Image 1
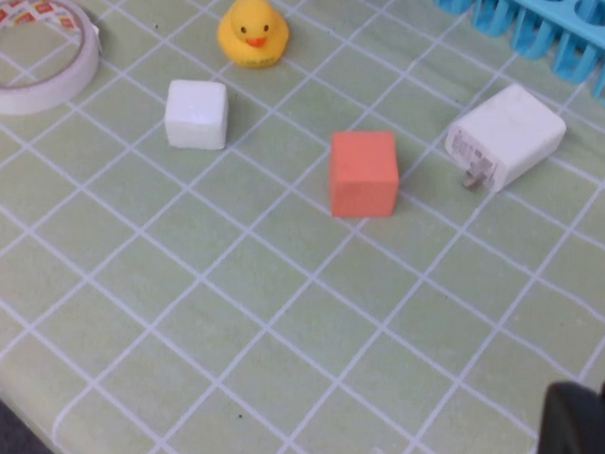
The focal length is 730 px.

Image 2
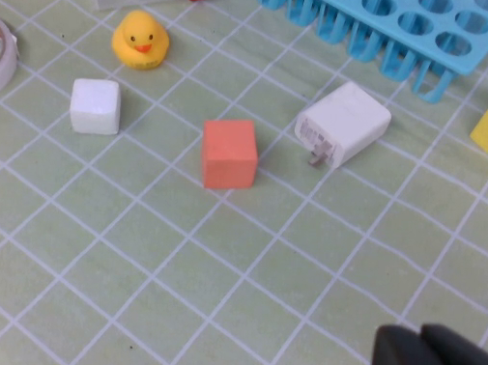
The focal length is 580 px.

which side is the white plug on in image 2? right
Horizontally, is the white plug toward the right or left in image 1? right
